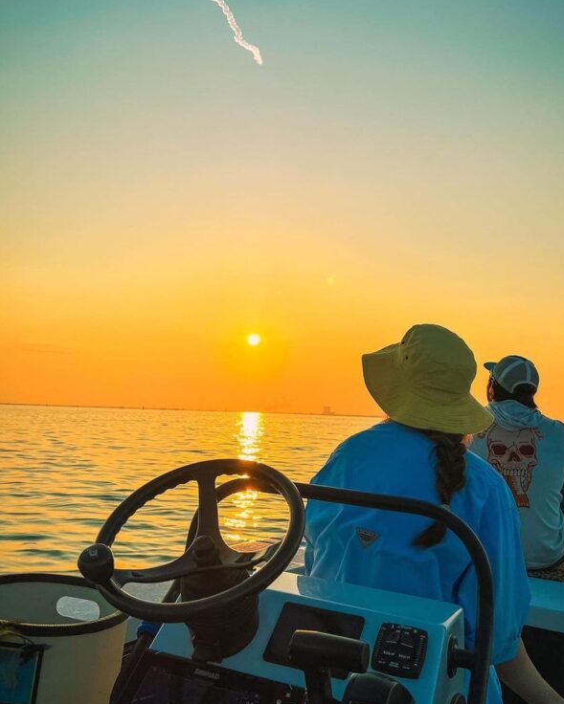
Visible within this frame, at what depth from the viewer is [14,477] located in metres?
14.2

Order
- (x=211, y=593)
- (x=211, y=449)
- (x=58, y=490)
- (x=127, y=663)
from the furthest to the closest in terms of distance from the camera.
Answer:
1. (x=211, y=449)
2. (x=58, y=490)
3. (x=127, y=663)
4. (x=211, y=593)

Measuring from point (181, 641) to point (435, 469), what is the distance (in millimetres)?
691

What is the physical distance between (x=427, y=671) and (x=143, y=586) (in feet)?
6.45

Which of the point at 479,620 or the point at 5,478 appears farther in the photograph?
the point at 5,478

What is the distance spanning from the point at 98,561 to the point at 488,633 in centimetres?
76

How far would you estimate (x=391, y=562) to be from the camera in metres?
1.79

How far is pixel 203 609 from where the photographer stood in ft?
4.25

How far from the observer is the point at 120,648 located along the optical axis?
1711mm

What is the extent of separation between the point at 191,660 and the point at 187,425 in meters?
48.0

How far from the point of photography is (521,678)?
239cm

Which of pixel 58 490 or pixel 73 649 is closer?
pixel 73 649

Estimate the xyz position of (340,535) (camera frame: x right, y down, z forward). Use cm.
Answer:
(14, 44, 186)

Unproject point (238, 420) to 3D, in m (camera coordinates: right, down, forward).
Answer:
(-4.04, 6.47, 72.96)

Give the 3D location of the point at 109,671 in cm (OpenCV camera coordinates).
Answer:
(-36, 67, 167)

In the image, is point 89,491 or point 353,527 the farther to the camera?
point 89,491

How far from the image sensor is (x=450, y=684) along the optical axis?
1.49 meters

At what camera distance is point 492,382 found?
3.80 meters

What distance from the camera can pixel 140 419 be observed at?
206 feet

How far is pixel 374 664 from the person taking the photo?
4.74 feet

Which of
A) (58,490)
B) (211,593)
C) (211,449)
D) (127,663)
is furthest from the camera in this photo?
(211,449)

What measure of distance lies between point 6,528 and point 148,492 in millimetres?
8697

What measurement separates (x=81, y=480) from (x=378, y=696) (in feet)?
44.3
